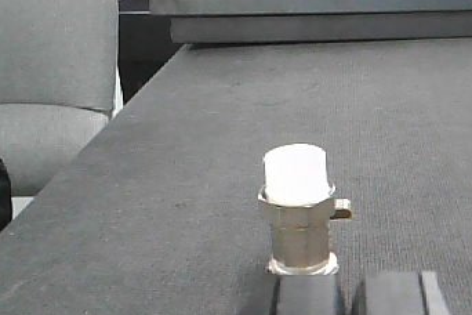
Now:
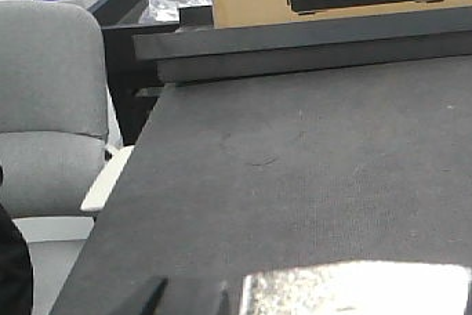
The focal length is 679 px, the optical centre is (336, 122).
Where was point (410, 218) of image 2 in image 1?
[430, 149]
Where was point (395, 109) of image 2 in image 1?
[417, 71]
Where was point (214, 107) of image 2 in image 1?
[225, 63]
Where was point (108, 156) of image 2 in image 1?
hidden
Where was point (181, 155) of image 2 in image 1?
[185, 95]
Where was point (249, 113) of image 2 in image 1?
[261, 69]
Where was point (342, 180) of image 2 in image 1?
[357, 118]
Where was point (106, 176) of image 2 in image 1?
hidden
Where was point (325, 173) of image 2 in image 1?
[338, 112]
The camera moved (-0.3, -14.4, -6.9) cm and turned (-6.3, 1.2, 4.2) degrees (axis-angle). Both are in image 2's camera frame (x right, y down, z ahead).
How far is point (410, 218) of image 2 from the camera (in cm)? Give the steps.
Match in image 1: (430, 149)
Lens distortion: small
Without the rotation = (430, 149) rotated by (6.3, -1.2, -4.2) degrees = (415, 68)
Disparity in y = 68 - 218 = -150 px
Pixels from centre = 68 - 122 = -54 px
Depth = (focal length * move down - pixels from centre * move ahead) / disparity = (679 * (-14.4) - (-54) * (-6.9)) / (-150) = (-9777.6 - 372.6) / (-150) = -10150.2 / (-150) = 67.7 cm
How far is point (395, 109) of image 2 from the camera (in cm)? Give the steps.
Match in image 1: (417, 71)
Lens distortion: small
Without the rotation = (417, 71) rotated by (6.3, -1.2, -4.2) degrees = (397, -10)
Disparity in y = -10 - 109 = -119 px
Pixels from centre = -10 - 122 = -132 px
Depth = (focal length * move down - pixels from centre * move ahead) / disparity = (679 * (-14.4) - (-132) * (-6.9)) / (-119) = (-9777.6 - 910.8) / (-119) = -10688.4 / (-119) = 89.8 cm
